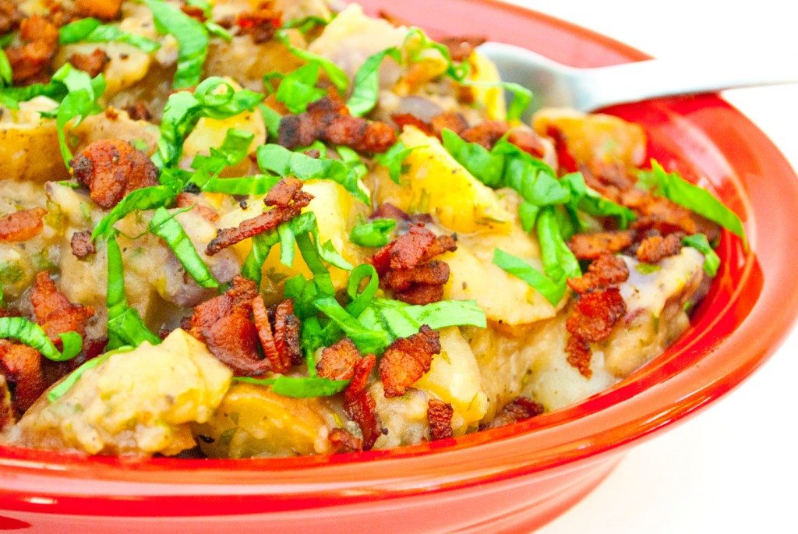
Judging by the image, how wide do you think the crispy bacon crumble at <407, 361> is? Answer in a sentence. Side to side, the width of the crispy bacon crumble at <407, 361> is about 0.9 cm.
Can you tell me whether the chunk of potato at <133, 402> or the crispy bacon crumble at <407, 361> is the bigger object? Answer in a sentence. In the comparison of the chunk of potato at <133, 402> and the crispy bacon crumble at <407, 361>, the larger is the chunk of potato.
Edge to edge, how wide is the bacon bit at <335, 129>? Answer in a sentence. The width across the bacon bit at <335, 129> works out to 1.1 cm.
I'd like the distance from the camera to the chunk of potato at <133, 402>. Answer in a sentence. The chunk of potato at <133, 402> has a depth from the camera of 24.8 cm.
